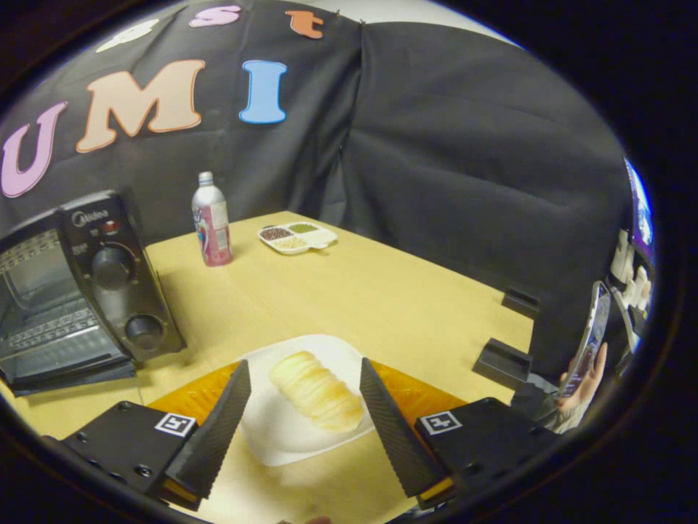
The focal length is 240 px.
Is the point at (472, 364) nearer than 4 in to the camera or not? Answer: No
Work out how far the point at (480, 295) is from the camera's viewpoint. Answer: 37.2 cm
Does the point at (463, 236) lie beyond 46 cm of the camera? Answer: Yes
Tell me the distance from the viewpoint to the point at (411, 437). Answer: 6.0 cm
